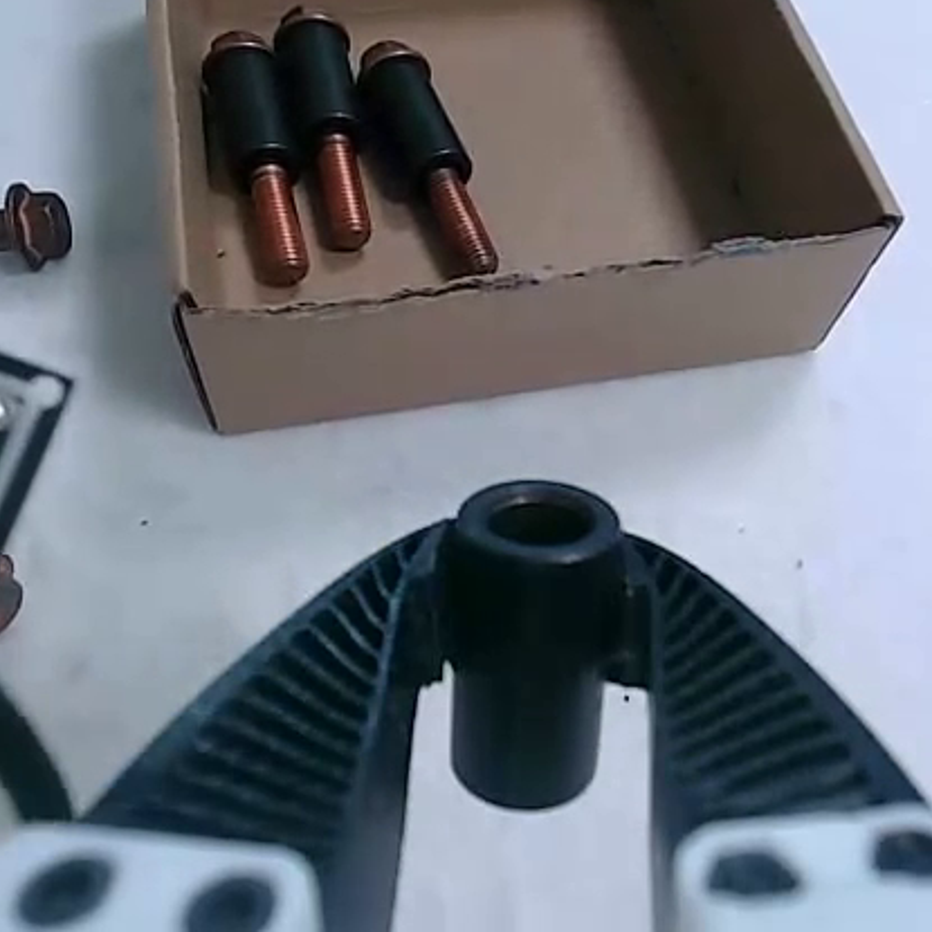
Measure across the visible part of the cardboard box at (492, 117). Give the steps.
True span: about 15.0 cm
Endpoints: (155, 146), (835, 89)
Span in the image = sqrt((835 - 155)^2 + (146 - 89)^2) = 682 px
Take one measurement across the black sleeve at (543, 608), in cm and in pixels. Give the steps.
True span: about 4.2 cm
Endpoints: (543, 481), (543, 807)
Span in the image = 807 - 481 = 326 px
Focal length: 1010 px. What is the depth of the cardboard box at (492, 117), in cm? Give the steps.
Distance from the camera = focal length * true span / span in the image = 1010 * 15.0 / 682 = 22.2 cm
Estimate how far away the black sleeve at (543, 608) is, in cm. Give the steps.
Distance from the camera = focal length * true span / span in the image = 1010 * 4.2 / 326 = 13.0 cm
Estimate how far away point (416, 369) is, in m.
0.218
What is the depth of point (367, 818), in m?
0.087
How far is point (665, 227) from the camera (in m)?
0.272
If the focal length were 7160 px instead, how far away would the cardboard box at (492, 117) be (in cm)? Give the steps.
Distance from the camera = focal length * true span / span in the image = 7160 * 15.0 / 682 = 157.5 cm
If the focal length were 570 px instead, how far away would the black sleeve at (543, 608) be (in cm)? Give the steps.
Distance from the camera = focal length * true span / span in the image = 570 * 4.2 / 326 = 7.3 cm
